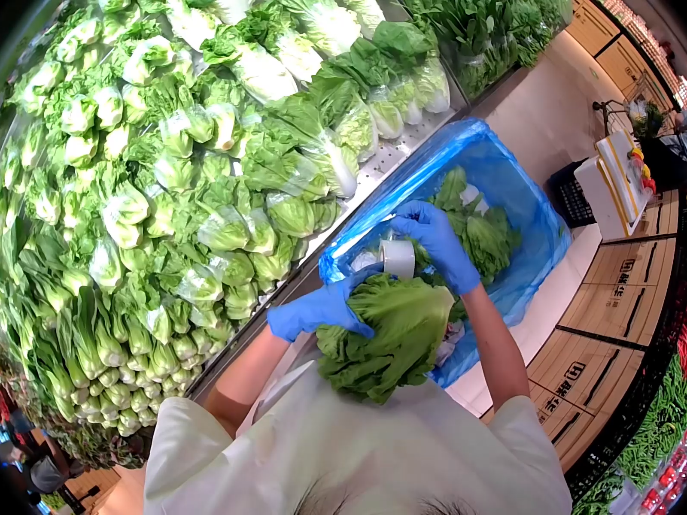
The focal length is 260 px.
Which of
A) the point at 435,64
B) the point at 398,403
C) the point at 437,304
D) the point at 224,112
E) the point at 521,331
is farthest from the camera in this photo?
the point at 521,331

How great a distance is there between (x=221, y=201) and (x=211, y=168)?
100 millimetres

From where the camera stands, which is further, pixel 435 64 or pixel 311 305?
pixel 435 64

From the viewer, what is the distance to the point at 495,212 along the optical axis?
2.448ft

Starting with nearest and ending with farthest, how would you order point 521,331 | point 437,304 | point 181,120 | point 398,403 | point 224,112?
point 437,304, point 398,403, point 181,120, point 224,112, point 521,331

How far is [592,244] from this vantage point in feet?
4.188

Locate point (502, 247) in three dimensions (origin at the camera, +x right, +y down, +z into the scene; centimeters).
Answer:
(45.2, -3.1, 65.6)

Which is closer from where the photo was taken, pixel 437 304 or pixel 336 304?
pixel 437 304

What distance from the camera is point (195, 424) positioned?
0.212 meters

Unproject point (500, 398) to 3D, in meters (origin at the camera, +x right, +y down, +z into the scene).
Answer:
(0.230, 0.206, 0.295)

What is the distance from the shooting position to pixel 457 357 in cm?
60.2

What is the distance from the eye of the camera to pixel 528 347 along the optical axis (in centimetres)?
134.0

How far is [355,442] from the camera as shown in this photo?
21.7 centimetres

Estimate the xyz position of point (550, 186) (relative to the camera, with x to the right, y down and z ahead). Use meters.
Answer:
(1.356, -0.482, 1.293)

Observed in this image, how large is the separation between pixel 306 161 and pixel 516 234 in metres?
0.702

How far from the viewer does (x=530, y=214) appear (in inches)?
25.25

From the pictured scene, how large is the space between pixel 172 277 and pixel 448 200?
771mm

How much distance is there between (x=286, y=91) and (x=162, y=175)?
0.308 meters

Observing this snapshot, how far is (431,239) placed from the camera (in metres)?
0.331

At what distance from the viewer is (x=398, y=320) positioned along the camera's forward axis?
28.6cm

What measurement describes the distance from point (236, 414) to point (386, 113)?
0.683m

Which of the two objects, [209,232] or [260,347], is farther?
[209,232]

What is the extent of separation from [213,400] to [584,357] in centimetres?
169.8
